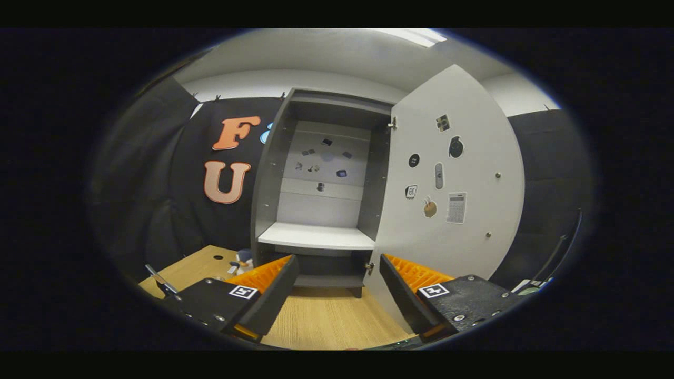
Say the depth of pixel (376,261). 20.2 inches.
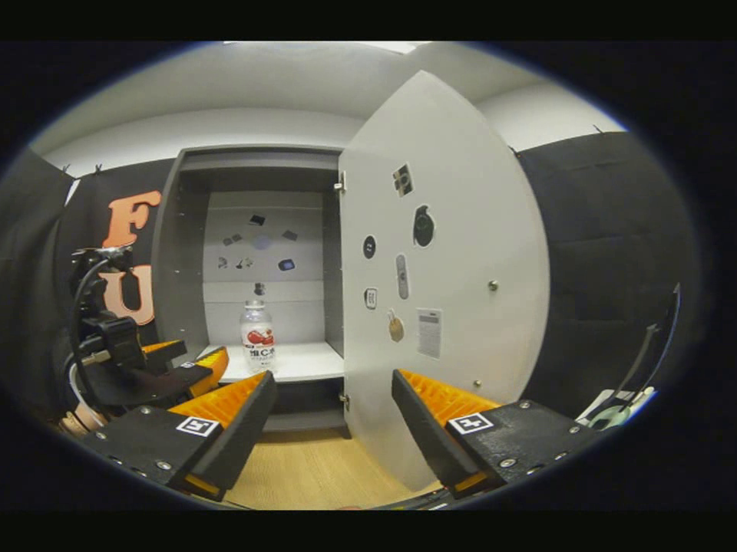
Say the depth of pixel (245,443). 2.9 inches.
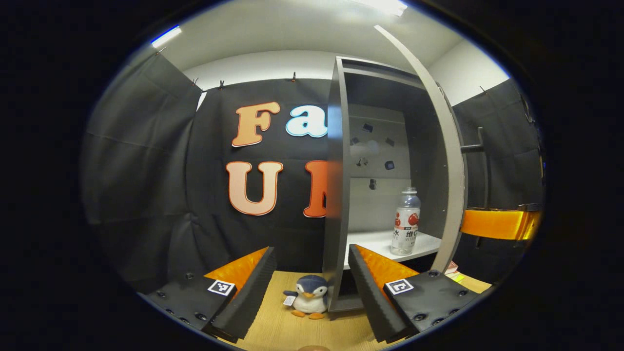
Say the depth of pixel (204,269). 24.7 inches.
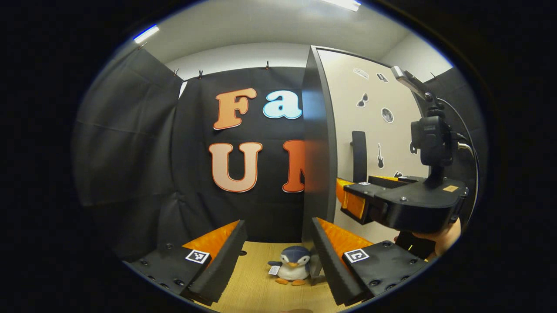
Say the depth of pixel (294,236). 26.5 inches.
